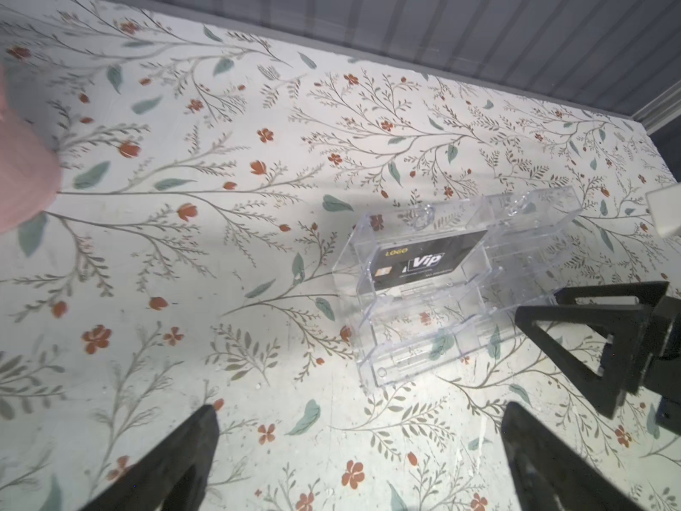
**Is the point at x=290, y=126 or is the point at x=339, y=330 the farther one from the camera?**
The point at x=290, y=126.

**From the camera's point of view, which is nearer: the point at x=645, y=16 or the point at x=622, y=450?**
The point at x=622, y=450.

**What distance is the point at x=510, y=360 from the camera at?**
27.0 cm.

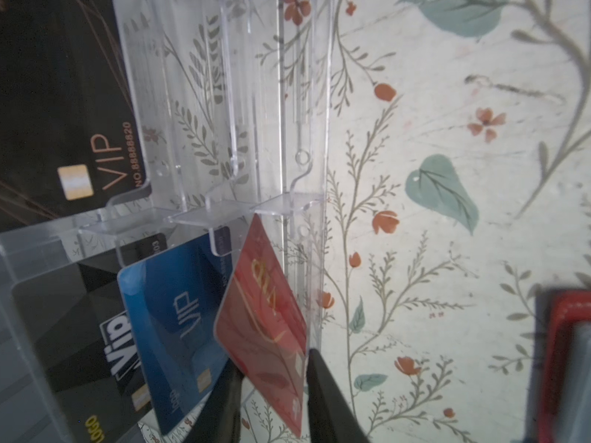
**From the camera's point of view, which is nearer: the blue card located at x=178, y=326 or the point at x=49, y=146?**
The point at x=49, y=146.

**What distance is the point at x=413, y=110 from the camera at?**
10.5 cm.

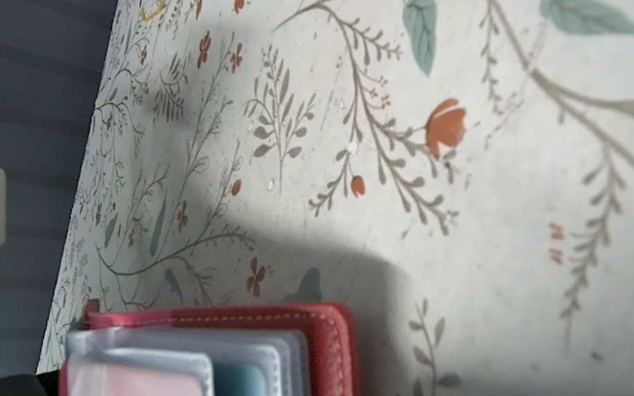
**From the camera's point of view, which is nearer: the point at x=424, y=106 or the point at x=137, y=41?**
The point at x=424, y=106.

**What distance is the point at x=283, y=27 from the camera at?**
17.0 cm.

